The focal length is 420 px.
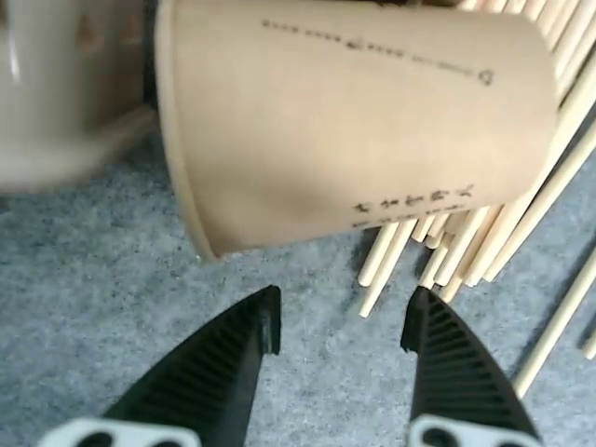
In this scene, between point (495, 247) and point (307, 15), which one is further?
point (495, 247)

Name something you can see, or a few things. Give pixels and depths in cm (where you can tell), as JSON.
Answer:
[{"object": "tipped cup", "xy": [362, 121], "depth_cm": 9.2}, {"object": "wooden chopsticks", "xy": [447, 251], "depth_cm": 16.7}, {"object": "basket", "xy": [56, 92]}]

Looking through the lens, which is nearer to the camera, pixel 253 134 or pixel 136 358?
pixel 253 134

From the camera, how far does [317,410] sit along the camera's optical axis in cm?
18.9

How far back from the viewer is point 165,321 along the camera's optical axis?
0.175 metres

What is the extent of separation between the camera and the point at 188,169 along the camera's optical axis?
0.291 feet

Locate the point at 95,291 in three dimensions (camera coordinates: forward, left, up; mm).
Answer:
(170, 85, -27)

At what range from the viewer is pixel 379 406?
0.627ft

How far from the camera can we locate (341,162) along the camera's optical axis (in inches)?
3.68

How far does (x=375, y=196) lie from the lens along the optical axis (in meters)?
0.101

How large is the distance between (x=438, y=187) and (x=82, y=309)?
0.482 feet

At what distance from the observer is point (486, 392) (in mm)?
85

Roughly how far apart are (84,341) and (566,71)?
21.7 centimetres

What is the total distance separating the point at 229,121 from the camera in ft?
0.283

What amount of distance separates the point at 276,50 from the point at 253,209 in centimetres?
3.4

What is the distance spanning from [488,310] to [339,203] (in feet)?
0.389

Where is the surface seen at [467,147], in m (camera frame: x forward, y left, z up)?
(0.100, -0.038, 0.018)
